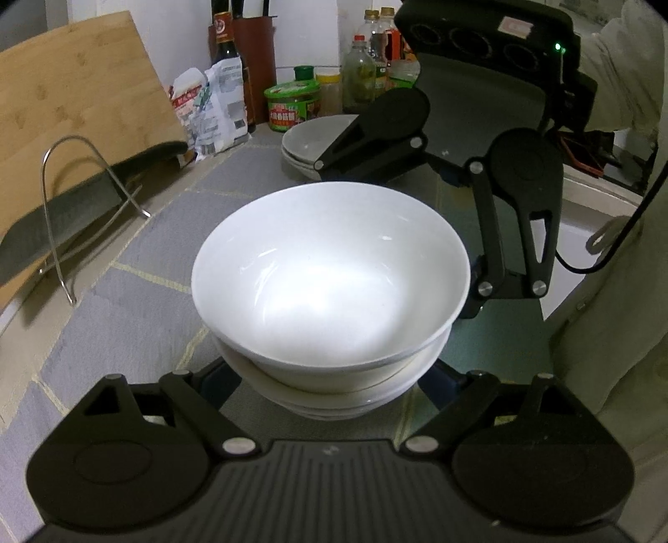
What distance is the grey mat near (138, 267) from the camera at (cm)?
27.3cm
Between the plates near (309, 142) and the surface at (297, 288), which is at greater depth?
the plates near (309, 142)
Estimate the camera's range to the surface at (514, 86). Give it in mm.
116mm
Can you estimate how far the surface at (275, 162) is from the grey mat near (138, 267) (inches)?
9.5in
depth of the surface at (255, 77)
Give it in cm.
48.2cm
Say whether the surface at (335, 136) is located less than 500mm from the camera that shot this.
yes
